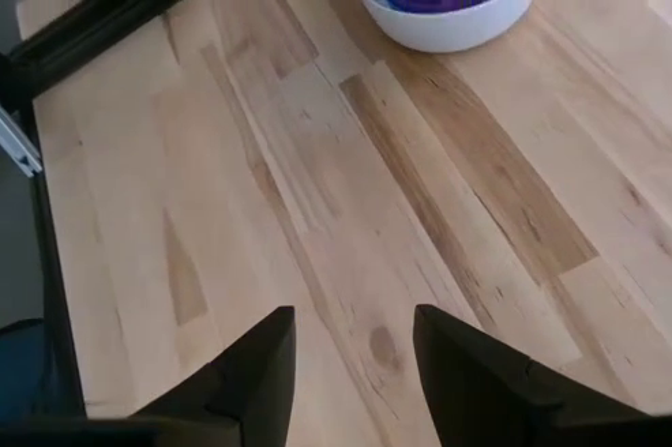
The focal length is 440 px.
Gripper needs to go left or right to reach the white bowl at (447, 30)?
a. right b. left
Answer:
a
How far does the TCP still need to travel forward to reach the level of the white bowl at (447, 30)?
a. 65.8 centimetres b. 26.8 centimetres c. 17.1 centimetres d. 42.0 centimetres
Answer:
b
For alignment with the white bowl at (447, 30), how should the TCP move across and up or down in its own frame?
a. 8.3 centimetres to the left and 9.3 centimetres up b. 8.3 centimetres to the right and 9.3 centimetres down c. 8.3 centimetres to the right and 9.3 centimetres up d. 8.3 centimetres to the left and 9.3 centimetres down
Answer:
c
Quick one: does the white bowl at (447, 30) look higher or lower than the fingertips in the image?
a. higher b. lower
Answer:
a
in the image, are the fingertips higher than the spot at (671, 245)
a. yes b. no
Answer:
b
